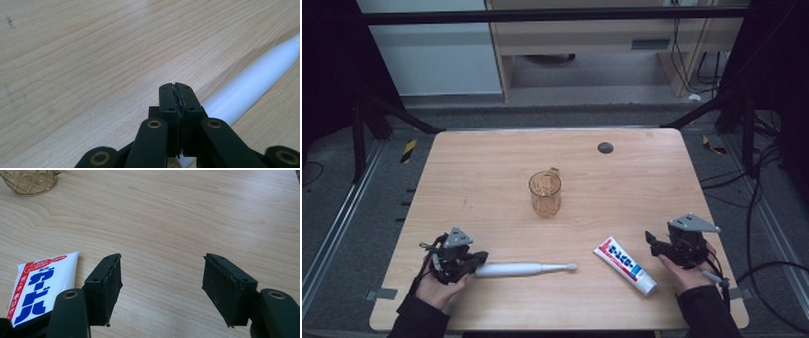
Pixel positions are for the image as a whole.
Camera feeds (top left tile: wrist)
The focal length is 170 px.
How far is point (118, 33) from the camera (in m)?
0.16
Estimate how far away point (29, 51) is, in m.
0.15
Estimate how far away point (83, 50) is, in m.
0.15
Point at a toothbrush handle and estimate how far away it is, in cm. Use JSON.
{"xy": [256, 81], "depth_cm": 13.9}
